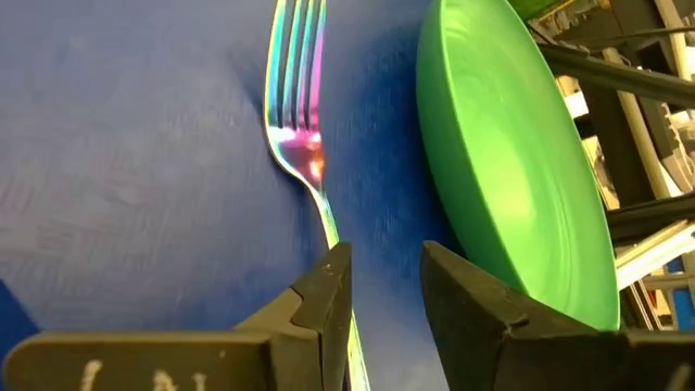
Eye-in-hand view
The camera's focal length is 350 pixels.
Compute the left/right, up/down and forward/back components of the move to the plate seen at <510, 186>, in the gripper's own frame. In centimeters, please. right by 10.4, down by 2.1 and forward by 14.2
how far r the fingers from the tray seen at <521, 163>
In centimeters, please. 21.0
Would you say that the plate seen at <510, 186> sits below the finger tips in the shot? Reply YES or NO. NO
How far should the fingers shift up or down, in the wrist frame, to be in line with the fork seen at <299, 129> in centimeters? up by 3.5
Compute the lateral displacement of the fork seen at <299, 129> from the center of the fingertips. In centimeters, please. left by 2.9
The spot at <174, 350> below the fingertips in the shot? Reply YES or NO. YES
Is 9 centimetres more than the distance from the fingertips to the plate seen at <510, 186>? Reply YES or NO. NO
